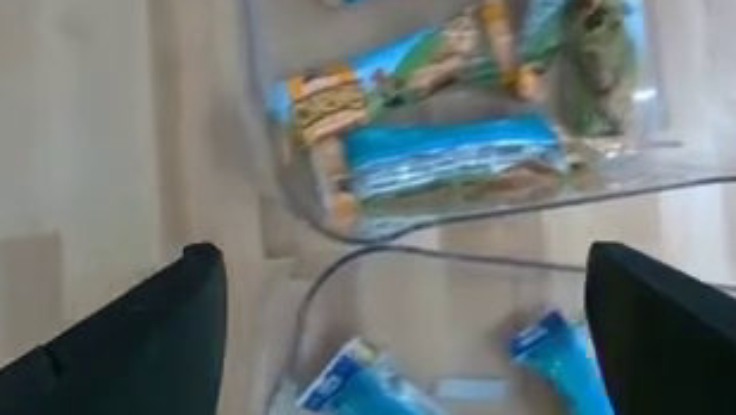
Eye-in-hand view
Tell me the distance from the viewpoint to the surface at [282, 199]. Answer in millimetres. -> Approximately 361 millimetres.
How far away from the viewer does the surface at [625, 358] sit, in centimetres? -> 9.6 centimetres.
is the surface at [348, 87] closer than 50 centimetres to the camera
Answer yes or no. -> yes
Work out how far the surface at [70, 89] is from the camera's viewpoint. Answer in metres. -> That's 0.331 metres.
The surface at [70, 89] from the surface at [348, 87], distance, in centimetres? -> Around 12.1 centimetres.
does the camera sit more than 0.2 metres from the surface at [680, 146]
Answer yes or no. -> yes
